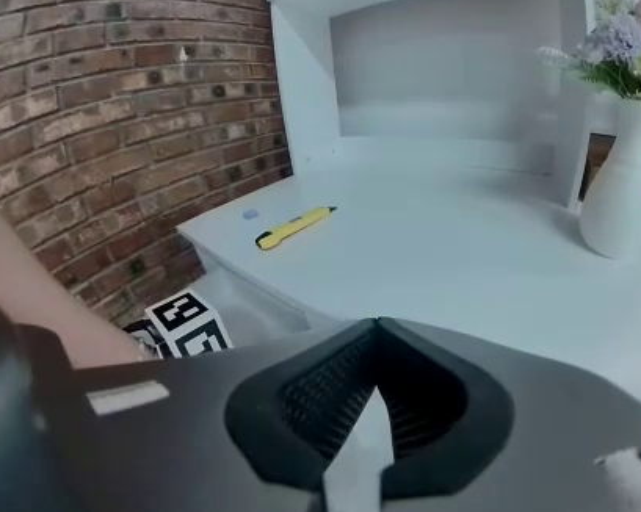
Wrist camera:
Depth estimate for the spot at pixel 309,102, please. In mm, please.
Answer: 635 mm
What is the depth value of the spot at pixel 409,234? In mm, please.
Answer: 325 mm
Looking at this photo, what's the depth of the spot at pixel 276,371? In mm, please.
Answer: 76 mm
